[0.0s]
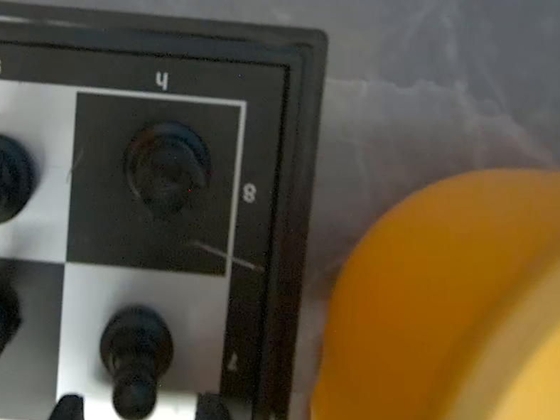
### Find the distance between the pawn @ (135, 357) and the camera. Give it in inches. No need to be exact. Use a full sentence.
The picture puts the pawn @ (135, 357) at a depth of 4 in.

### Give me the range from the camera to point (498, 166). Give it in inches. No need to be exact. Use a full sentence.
In this image, the depth of point (498, 166) is roughly 6 in.

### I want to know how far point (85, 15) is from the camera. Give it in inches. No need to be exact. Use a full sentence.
The picture puts point (85, 15) at a depth of 3 in.

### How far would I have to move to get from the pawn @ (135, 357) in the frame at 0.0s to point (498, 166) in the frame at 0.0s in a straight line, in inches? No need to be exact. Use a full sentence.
The pawn @ (135, 357) in the frame at 0.0s and point (498, 166) in the frame at 0.0s are 4 in apart.

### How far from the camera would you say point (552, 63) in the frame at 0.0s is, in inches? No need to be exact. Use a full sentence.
The estimated depth of point (552, 63) in the frame at 0.0s from the camera is 6 in.

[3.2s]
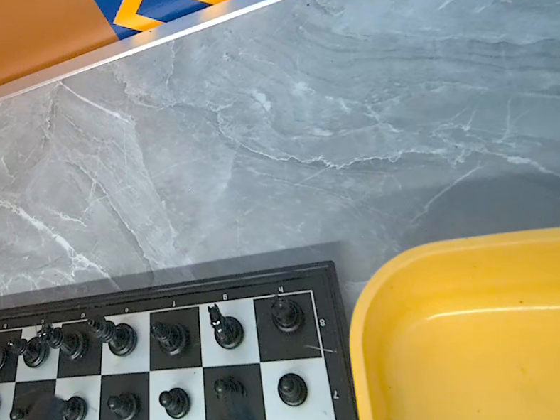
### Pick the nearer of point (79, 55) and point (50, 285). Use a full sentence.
Between point (79, 55) and point (50, 285), the lens is nearest to point (50, 285).

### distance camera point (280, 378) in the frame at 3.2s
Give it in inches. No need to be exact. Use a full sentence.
The distance between the lens and point (280, 378) in the frame at 3.2s is 11 in.

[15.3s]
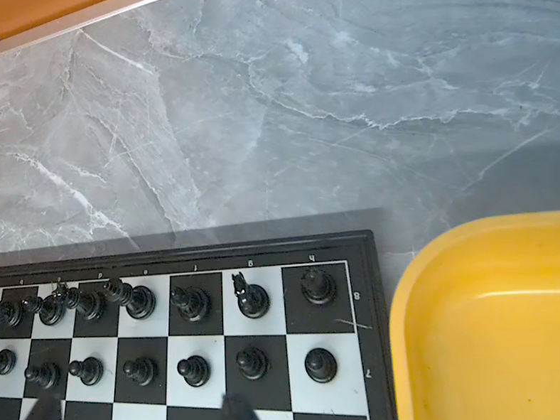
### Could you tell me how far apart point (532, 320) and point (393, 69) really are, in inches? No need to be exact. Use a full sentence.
Between point (532, 320) and point (393, 69), the distance is 6 in.

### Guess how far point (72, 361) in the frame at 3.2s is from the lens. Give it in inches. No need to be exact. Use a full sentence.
Seen from the camera, point (72, 361) in the frame at 3.2s lies at a depth of 13 in.

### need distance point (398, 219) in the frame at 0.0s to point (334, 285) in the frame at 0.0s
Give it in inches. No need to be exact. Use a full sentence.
The distance separating point (398, 219) in the frame at 0.0s and point (334, 285) in the frame at 0.0s is roughly 1 in.

